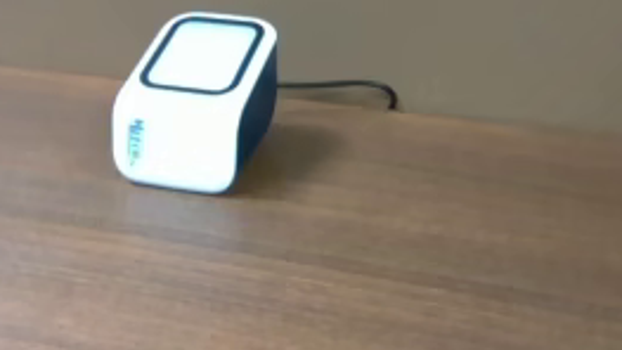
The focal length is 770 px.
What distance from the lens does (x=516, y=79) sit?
599 millimetres

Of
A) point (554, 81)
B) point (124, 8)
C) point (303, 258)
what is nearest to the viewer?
point (303, 258)

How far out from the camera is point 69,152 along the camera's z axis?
1.883 feet

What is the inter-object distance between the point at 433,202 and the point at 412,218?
0.026 m

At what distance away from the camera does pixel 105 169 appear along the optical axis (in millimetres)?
551

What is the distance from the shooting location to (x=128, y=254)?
0.459m

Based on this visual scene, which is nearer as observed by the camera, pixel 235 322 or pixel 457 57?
pixel 235 322

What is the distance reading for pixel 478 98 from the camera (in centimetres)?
61.6

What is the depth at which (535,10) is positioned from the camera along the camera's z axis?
0.569 meters

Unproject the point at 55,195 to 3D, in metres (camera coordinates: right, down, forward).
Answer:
(-0.167, 0.012, 0.518)

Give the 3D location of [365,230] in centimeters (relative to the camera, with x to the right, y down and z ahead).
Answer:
(3.4, 3.4, 47.6)

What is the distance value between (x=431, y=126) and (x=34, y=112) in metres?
0.322

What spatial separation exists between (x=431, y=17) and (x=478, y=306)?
0.875ft

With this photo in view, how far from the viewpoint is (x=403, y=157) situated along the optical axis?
0.563 metres

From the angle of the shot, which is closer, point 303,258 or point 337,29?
point 303,258

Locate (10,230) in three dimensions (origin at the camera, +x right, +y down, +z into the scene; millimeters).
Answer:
(-182, 33, 481)

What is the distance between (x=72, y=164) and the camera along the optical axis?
555mm

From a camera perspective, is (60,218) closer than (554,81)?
Yes

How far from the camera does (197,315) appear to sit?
408 mm

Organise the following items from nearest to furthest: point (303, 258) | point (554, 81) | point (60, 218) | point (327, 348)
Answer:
point (327, 348) < point (303, 258) < point (60, 218) < point (554, 81)

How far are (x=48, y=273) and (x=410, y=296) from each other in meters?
0.202
